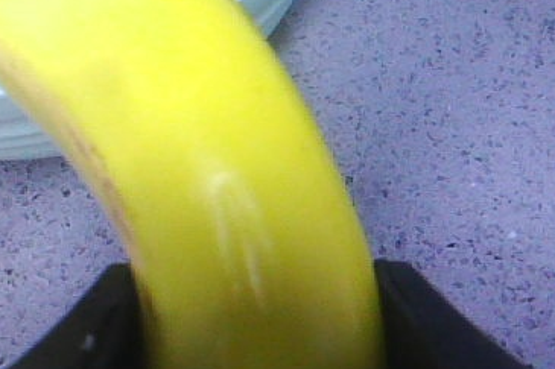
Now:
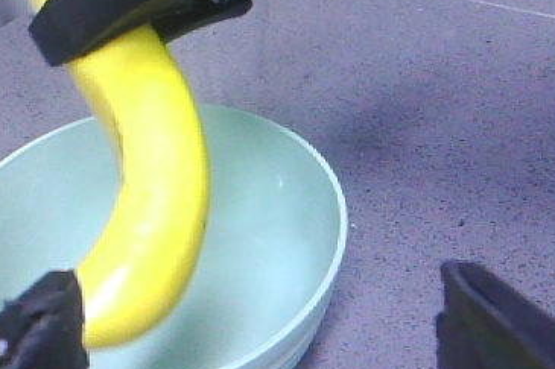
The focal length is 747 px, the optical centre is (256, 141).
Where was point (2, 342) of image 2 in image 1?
on the gripper
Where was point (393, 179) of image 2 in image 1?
out of view
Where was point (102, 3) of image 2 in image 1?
moved
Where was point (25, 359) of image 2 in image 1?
on the gripper
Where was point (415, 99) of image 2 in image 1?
out of view
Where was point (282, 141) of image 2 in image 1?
out of view
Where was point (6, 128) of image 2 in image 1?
out of view
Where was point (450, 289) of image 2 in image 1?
on the gripper
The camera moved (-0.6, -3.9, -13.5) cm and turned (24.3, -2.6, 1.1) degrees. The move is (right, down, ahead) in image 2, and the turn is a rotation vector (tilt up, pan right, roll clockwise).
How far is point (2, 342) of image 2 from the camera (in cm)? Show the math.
Same point in image 1: it moves with the camera, so can't triangulate
Depth ~ 8.7 cm
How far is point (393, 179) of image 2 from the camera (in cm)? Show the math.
Same point in image 1: out of view, so can't triangulate
Depth ~ 50.5 cm
